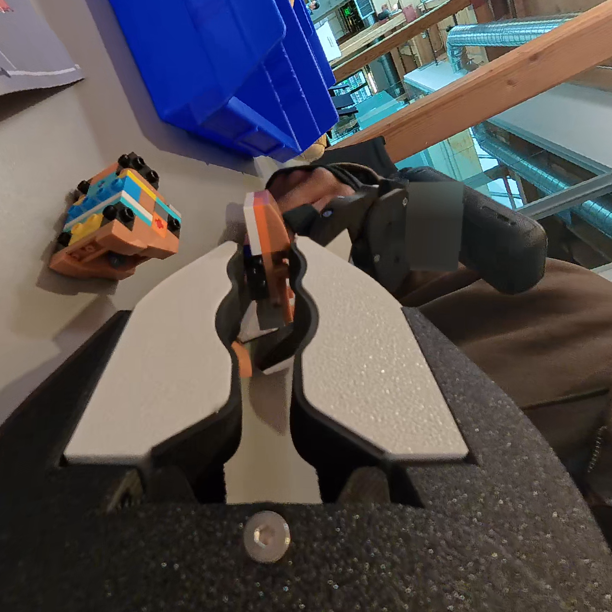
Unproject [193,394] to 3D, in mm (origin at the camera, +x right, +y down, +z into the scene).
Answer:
(-22, 16, 74)

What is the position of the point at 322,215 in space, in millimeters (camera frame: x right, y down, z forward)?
(9, -56, 233)

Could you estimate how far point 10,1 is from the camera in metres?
0.147

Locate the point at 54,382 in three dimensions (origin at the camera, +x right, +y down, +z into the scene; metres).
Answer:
(-0.050, 0.015, 0.073)

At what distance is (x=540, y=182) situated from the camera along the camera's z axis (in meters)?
4.097

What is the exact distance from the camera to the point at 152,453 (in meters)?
0.064

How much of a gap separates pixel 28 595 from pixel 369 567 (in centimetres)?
4.0

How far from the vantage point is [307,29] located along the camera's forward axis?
721 millimetres

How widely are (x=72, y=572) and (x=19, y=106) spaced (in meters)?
0.175

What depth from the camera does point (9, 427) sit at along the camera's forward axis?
65mm

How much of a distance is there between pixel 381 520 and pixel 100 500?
40mm

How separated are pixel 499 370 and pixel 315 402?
0.323m

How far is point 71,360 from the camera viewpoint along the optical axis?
0.078 m

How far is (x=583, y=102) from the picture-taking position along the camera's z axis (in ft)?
12.887

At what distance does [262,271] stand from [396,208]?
0.509 feet

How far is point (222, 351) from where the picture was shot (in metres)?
0.082

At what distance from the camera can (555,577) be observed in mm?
56
